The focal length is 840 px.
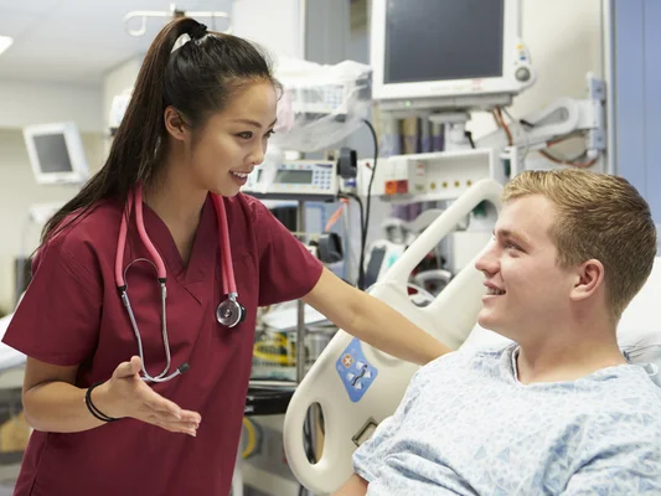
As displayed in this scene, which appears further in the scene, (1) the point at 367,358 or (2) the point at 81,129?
(2) the point at 81,129

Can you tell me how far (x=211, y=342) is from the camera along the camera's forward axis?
150cm

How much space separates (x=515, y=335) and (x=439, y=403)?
168 mm

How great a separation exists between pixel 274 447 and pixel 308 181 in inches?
68.3

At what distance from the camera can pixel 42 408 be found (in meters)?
1.33

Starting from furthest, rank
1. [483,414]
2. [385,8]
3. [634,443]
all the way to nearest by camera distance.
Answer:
[385,8] > [483,414] > [634,443]

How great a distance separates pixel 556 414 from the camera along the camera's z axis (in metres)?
1.18

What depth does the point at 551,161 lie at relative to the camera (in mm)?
3199

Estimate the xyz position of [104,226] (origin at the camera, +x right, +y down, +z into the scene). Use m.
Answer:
(-0.38, -0.04, 1.42)

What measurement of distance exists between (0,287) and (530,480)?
9.16 m

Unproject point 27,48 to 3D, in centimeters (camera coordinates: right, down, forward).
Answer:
(-260, -171, 728)

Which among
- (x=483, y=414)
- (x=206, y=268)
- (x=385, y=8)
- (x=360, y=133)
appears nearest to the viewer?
(x=483, y=414)

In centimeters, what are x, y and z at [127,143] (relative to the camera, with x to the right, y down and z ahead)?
(-34, -18, 143)

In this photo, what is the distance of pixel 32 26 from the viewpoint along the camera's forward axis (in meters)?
6.53

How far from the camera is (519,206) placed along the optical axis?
1337mm

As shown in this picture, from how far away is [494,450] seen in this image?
47.5 inches

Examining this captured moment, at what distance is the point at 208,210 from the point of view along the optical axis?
1587 mm

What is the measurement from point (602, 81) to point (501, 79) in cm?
41

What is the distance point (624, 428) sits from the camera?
110cm

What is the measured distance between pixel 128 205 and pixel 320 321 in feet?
4.44

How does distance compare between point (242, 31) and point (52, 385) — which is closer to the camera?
point (52, 385)

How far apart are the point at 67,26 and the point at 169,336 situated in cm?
567
